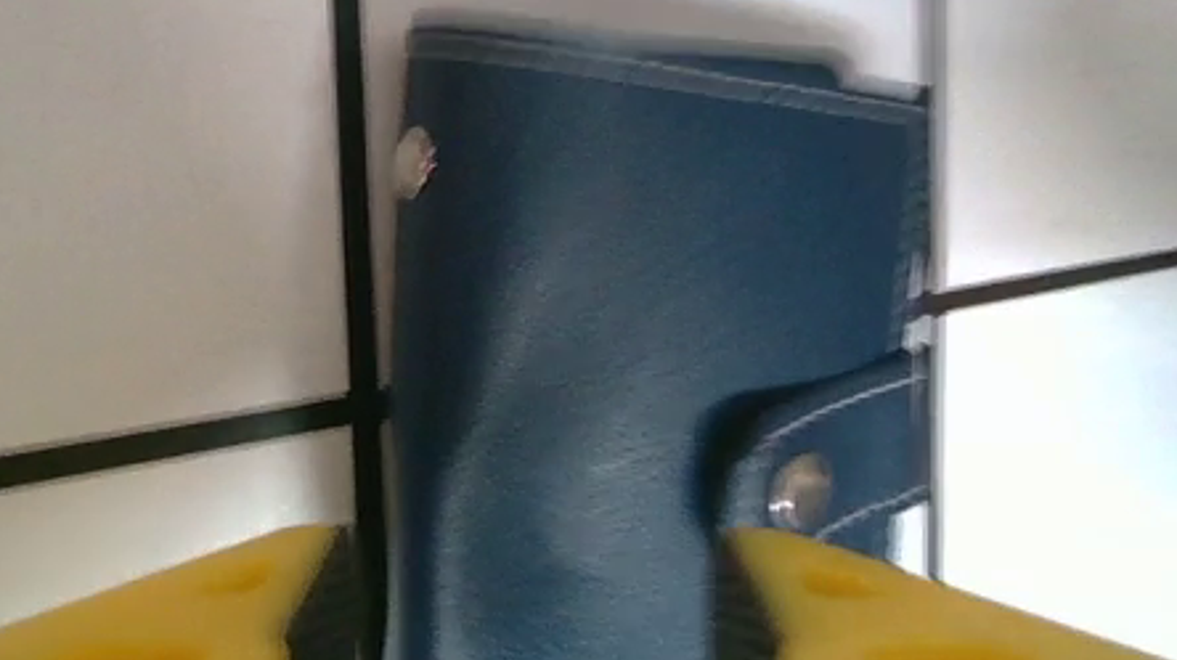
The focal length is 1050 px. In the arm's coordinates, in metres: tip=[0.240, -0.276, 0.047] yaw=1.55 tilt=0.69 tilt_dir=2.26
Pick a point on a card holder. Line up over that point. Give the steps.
Card holder: pixel (603, 348)
Where the gripper would land: (435, 513)
Gap right in the picture ≈ 0.020 m
Gap up in the picture ≈ 0.016 m
Picture right, in the arm's axes = (cos(yaw), sin(yaw)) = (cos(1.55), sin(1.55)) = (0.021, 1.000)
Picture up, in the arm's axes = (-sin(yaw), cos(yaw)) = (-1.000, 0.021)
Move = gap right * picture right + gap up * picture up = 0.020 * (0.021, 1.000) + 0.016 * (-1.000, 0.021) = (-0.016, 0.020) m
Goal = tip + move = (0.240, -0.276) + (-0.016, 0.020) = (0.224, -0.256) m
Length of the move = sqrt((-0.016)^2 + 0.020^2) = 0.026 m
Lined up to begin with (within 0.02 m)? 0.026 >= 0.02, so no
